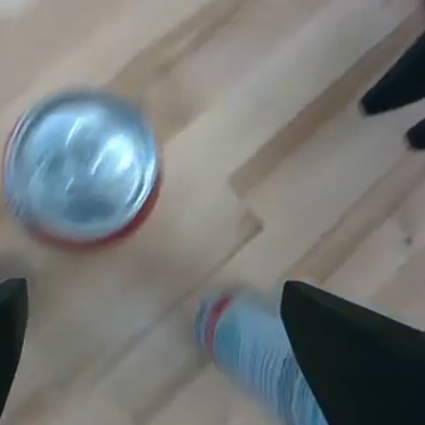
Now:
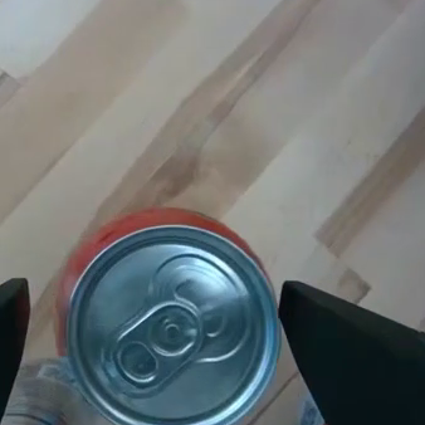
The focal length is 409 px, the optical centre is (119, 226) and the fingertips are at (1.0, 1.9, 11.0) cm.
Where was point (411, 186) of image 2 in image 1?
[305, 153]
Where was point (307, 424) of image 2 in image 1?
[196, 324]
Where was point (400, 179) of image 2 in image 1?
[297, 145]
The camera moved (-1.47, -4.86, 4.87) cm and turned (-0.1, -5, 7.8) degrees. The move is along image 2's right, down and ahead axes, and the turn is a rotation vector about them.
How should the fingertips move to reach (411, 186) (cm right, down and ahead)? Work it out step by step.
Match in image 1: (305, 153)
Lens distortion: small
Corrected for the turn = (305, 153) rotated by (0.1, 5, -7.8) degrees = (337, 121)
Disparity in x = 337 − 411 = -74 px
Pixels from centre = 337 − 119 = 218 px
Depth = (focal length × move right − pixels from centre × move ahead) / disparity = (409 × (-1.47) − 218 × 4.87) / (-74) = (-601.23 − 1061.66) / (-74) = -1662.89 / (-74) = 22.5 cm
Right of the camera ≈ 16.4 cm
Down from the camera ≈ -2.2 cm
From the fingertips = (right, down, depth) − fingertips = (16.4, -2.2, 22.5) − (1.0, 1.9, 11.0) = (15.4, -4.1, 11.5) cm
Between the fingers? no
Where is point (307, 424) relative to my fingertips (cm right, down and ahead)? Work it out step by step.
Match in image 1: (196, 324)
Lens distortion: small
Corrected for the turn = (196, 324) rotated by (0.1, 5, -7.8) degrees = (246, 311)
Disparity in y = 311 − 424 = -113 px
Pixels from centre = 311 − 226 = 85 px
Depth = (focal length × move down − pixels from centre × move ahead) / disparity = (409 × (-4.86) − 85 × 4.87) / (-113) = (-1987.74 − 413.95) / (-113) = -2401.69 / (-113) = 21.3 cm
Right of the camera ≈ 9.9 cm
Down from the camera ≈ 10.4 cm
From the fingertips = (right, down, depth) − fingertips = (9.9, 10.4, 21.3) − (1.0, 1.9, 11.0) = (8.9, 8.5, 10.3) cm
Between the fingers? no
